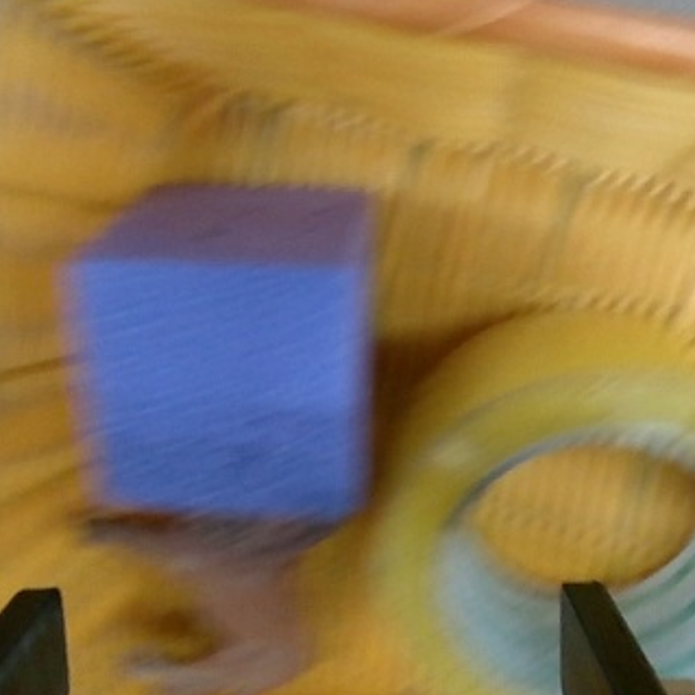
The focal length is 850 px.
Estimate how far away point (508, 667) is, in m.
0.228
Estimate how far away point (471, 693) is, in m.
0.228
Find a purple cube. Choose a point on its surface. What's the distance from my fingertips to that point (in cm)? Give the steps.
Where the fingertips would meet: at (315, 598), depth ≈ 16.4 cm
Purple cube: at (218, 299), depth ≈ 16.9 cm
Ahead = object depth - fingertip depth = 16.9 - 16.4 = 0.5 cm
Right of the fingertips ≈ -2.0 cm
Down from the fingertips ≈ -5.8 cm
Straight-line distance = sqrt(ahead^2 + right^2 + down^2) = sqrt(0.5^2 + (-2.0)^2 + (-5.8)^2) = 6.2 cm
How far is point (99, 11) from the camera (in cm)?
17.6
